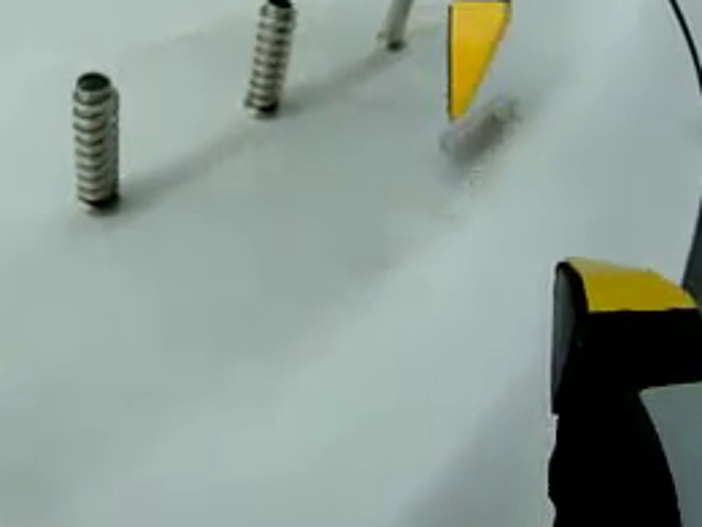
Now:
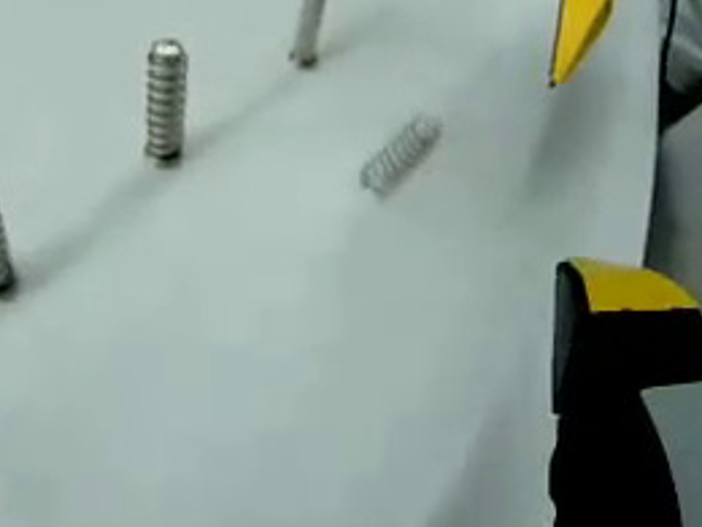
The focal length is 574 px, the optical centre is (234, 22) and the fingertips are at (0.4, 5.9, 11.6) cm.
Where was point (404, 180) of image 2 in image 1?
[479, 154]
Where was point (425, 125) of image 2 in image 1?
[501, 107]
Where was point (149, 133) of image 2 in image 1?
[252, 84]
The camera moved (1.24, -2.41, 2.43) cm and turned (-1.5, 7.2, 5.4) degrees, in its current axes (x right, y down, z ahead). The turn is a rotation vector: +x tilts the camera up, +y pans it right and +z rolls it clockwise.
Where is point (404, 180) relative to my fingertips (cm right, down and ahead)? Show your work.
Same point in image 1: (479, 154)
Lens distortion: significant, but it mostly cancels in the depth
Without the rotation = (479, 154) rotated by (1.5, -7.2, -5.4) degrees = (407, 114)
Disparity in y = 114 − 180 = -66 px
Pixels from centre = 114 − 22 = 92 px
Depth = (focal length × move down − pixels from centre × move ahead) ÷ disparity = (574 × (-2.41) − 92 × 2.43) ÷ (-66) = (-1383.34 − 223.56) ÷ (-66) = -1606.9 ÷ (-66) = 24.3 cm
Right of the camera ≈ 7.6 cm
Down from the camera ≈ 7.1 cm
Offset = (right, down, depth) − fingertips = (7.6, 7.1, 24.3) − (0.4, 5.9, 11.6) = (7.2, 1.2, 12.7) cm
Would the fingertips close on that exact spot? no
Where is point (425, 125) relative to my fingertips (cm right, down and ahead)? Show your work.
Same point in image 1: (501, 107)
Lens distortion: significant, but it mostly cancels in the depth
Without the rotation = (501, 107) rotated by (1.5, -7.2, -5.4) degrees = (423, 67)
Disparity in y = 67 − 125 = -58 px
Pixels from centre = 67 − 22 = 45 px
Depth = (focal length × move down − pixels from centre × move ahead) ÷ disparity = (574 × (-2.41) − 45 × 2.43) ÷ (-58) = (-1383.34 − 109.35) ÷ (-58) = -1492.69 ÷ (-58) = 25.7 cm
Right of the camera ≈ 9.0 cm
Down from the camera ≈ 4.9 cm
Offset = (right, down, depth) − fingertips = (9.0, 4.9, 25.7) − (0.4, 5.9, 11.6) = (8.6, -1.0, 14.1) cm
Would the fingertips close on that exact spot? no
